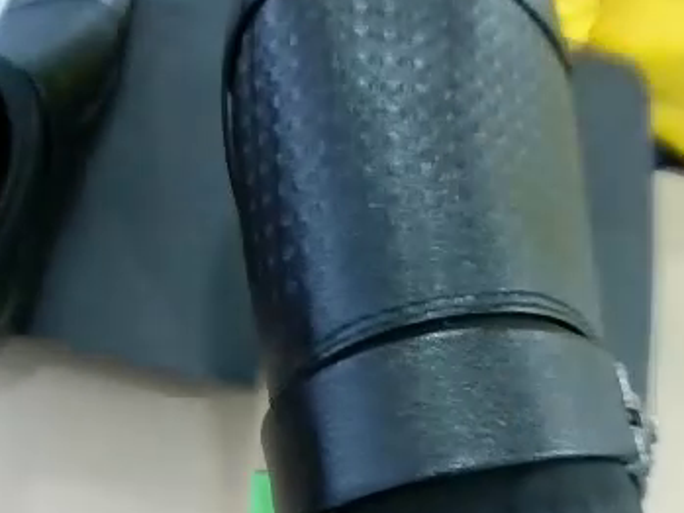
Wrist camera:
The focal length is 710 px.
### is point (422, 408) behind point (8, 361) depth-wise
No.

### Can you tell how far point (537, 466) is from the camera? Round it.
9 centimeters.

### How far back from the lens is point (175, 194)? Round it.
39 centimeters.

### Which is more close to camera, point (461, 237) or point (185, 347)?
Point (461, 237).

